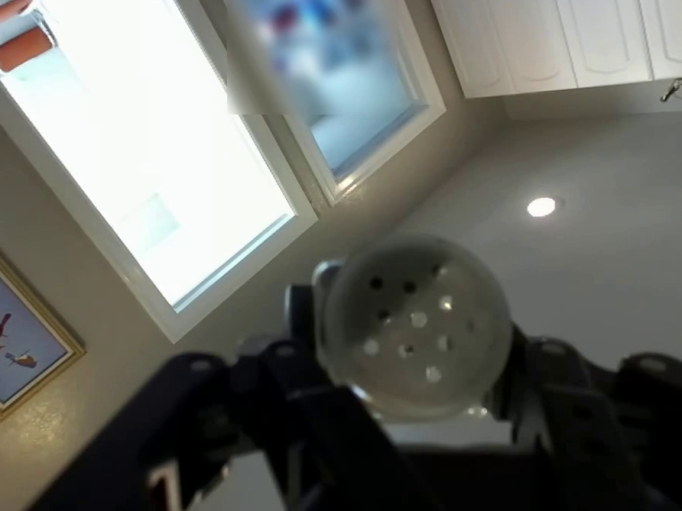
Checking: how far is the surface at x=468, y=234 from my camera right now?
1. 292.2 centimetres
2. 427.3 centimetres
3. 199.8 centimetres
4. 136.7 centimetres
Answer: 1
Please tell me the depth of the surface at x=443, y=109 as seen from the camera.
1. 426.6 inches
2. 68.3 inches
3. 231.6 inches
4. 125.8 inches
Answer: 4
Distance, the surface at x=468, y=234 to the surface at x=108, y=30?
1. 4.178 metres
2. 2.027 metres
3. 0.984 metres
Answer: 2
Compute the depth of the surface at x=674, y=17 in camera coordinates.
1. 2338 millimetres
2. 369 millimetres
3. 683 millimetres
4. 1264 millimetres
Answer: 1
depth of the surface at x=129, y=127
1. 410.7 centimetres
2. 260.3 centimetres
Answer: 2
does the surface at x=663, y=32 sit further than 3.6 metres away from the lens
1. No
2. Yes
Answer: 1
